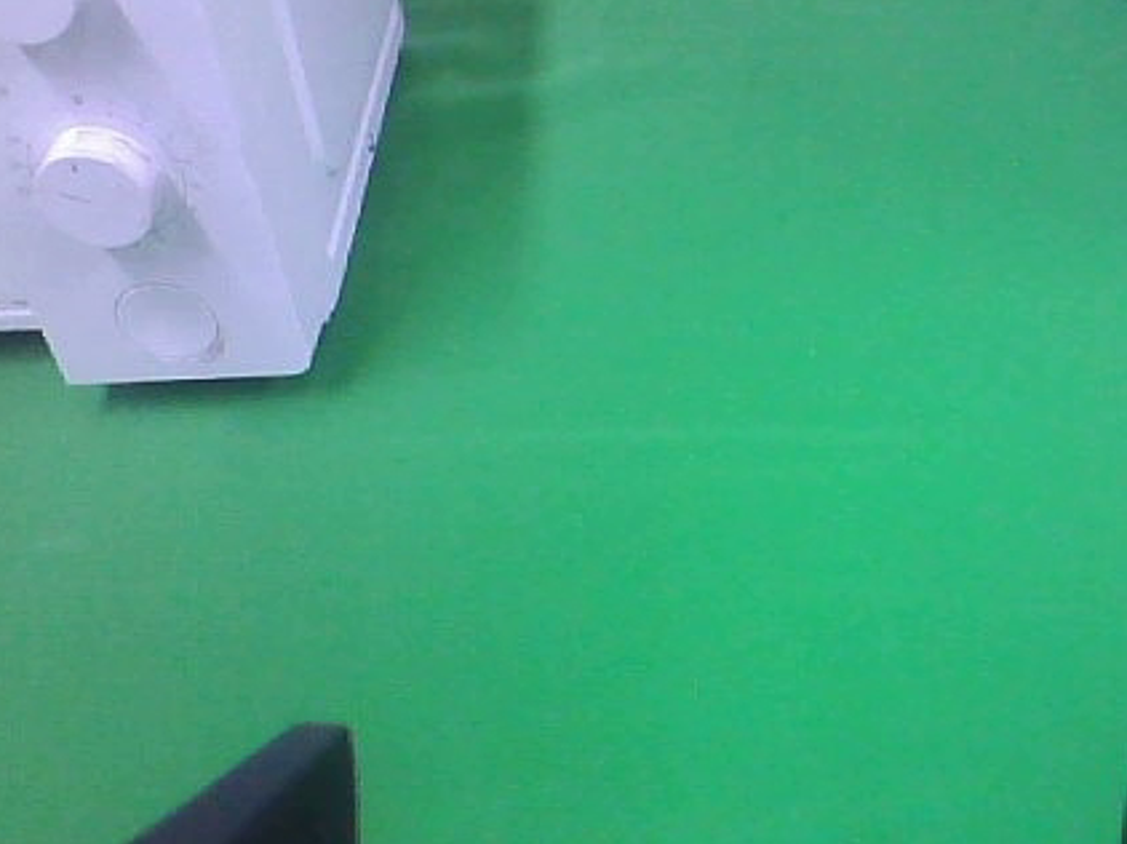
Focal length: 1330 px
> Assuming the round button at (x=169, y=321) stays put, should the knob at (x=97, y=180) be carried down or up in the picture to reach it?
Down.
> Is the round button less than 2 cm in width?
No.
